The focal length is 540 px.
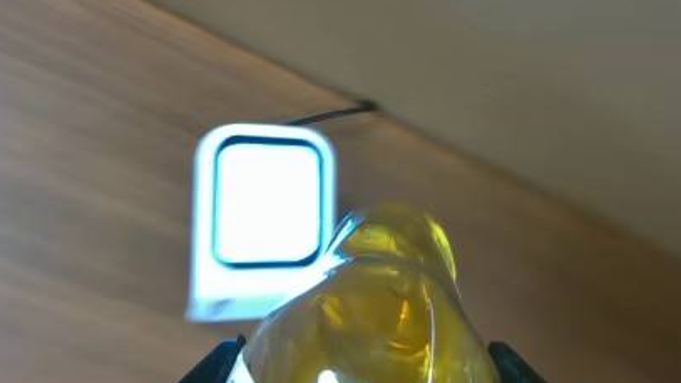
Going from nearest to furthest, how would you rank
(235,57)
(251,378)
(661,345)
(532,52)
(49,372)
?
(251,378)
(49,372)
(532,52)
(235,57)
(661,345)

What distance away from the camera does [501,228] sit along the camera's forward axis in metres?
0.504

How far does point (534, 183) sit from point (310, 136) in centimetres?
27.0

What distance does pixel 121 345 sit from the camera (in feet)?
1.198

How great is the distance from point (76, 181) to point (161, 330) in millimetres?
121

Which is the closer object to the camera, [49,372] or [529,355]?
[49,372]

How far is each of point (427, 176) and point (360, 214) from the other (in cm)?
8.1

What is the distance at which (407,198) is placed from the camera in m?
0.480

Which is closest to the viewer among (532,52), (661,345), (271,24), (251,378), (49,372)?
(251,378)

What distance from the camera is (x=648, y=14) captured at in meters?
0.319

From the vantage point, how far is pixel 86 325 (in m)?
0.362

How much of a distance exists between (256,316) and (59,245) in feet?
0.464

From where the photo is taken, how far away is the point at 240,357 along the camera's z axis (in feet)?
0.289

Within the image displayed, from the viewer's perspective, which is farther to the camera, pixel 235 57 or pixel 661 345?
pixel 661 345

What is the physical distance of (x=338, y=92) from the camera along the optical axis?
48.9cm

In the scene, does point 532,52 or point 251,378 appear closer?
point 251,378

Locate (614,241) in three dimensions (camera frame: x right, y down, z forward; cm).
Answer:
(28.3, 5.2, 54.8)

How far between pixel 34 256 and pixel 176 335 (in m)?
0.106

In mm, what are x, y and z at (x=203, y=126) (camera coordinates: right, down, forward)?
(-109, -53, 438)

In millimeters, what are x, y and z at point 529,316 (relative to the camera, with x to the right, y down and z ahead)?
(169, 112, 481)

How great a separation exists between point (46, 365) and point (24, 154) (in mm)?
144

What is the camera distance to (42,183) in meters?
0.382

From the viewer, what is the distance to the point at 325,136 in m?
0.473
